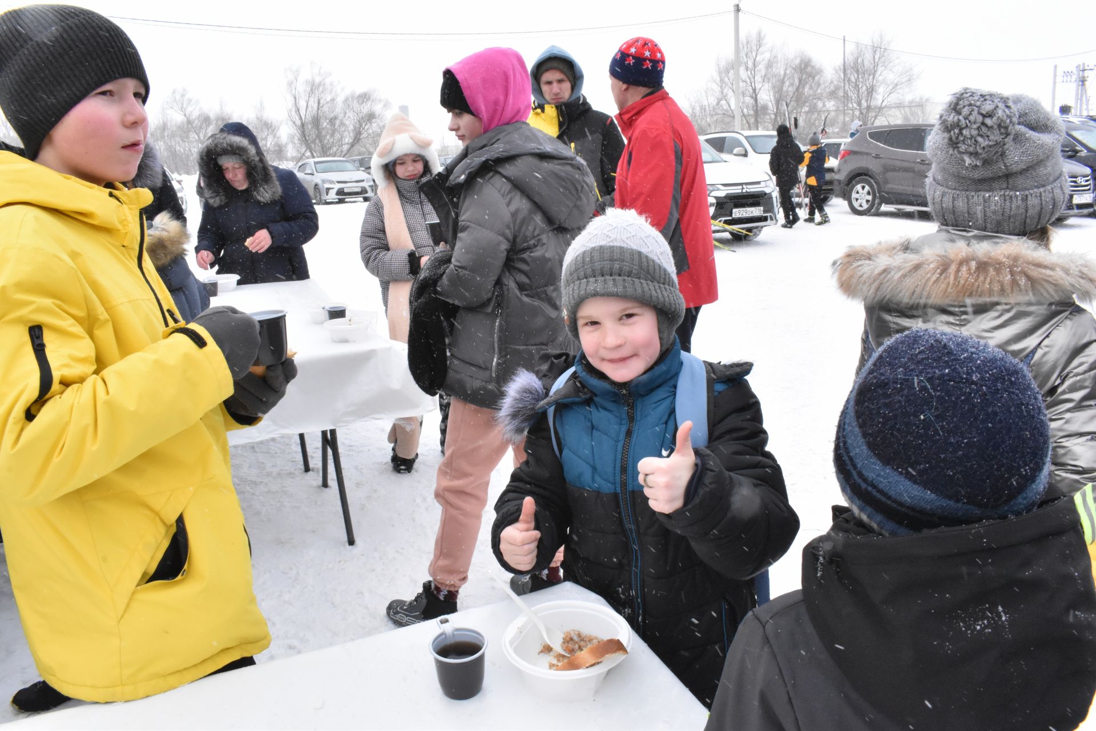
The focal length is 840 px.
So how long's the small plastic cup at (x=458, y=660)? Answer in a sentence.
Answer:
I make the small plastic cup at (x=458, y=660) about 9.4 centimetres.
width of the gray knit hat with pompom at (x=995, y=163)? Tell me briefly.
Answer:
Something like 21.6 centimetres.
What's the small plastic cup at (x=458, y=660)'s width? Tell me briefly.
Answer:
About 5.9 centimetres.
the navy knit hat at (x=941, y=435) how wide
Tell me briefly.
Answer:
Around 17.3 centimetres, I'd say.
In this image, is the plastic bowl of porridge narrower than 7 centimetres?
Answer:
no
